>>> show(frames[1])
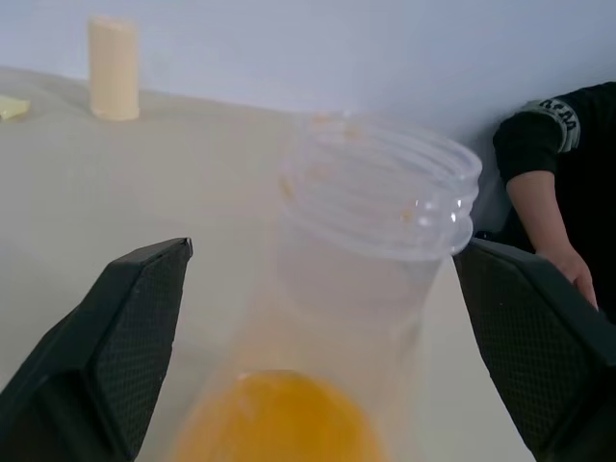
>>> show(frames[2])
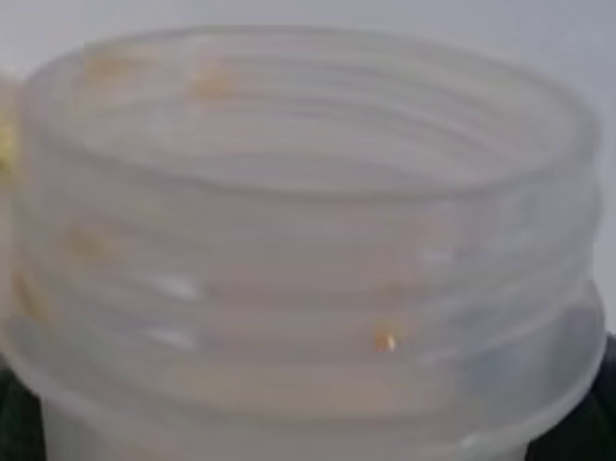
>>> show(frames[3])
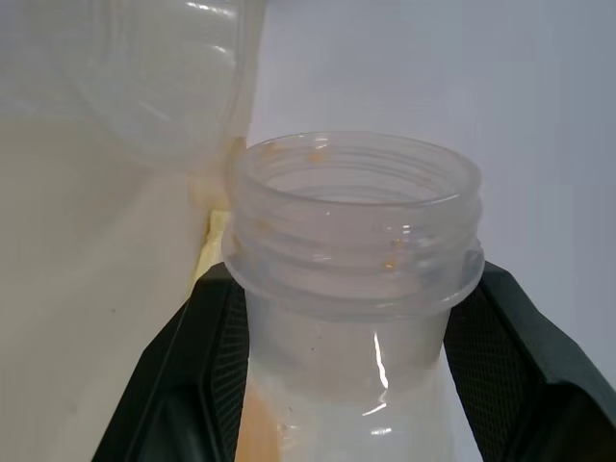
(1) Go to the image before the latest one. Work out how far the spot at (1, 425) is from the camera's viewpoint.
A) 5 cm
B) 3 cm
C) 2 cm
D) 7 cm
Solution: D
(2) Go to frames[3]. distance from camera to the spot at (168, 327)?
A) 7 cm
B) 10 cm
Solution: A
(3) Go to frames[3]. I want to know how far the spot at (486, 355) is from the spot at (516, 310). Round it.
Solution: 1 cm
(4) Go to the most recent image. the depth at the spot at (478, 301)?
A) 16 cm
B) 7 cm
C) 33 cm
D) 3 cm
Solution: B
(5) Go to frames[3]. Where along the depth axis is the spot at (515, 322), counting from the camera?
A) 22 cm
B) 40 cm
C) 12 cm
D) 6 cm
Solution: D
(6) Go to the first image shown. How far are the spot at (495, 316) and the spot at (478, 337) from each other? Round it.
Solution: 1 cm
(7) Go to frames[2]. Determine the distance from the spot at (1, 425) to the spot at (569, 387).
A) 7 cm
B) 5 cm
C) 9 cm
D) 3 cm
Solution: B
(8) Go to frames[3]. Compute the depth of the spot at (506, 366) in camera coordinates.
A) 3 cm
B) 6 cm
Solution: B
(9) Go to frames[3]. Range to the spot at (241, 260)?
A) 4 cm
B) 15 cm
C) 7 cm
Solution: C
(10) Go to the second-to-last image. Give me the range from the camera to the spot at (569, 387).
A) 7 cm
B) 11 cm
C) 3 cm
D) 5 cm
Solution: A
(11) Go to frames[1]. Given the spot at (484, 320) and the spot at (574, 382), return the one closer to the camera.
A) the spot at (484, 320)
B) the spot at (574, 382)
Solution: B
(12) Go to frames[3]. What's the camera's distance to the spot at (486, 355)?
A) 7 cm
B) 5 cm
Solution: A
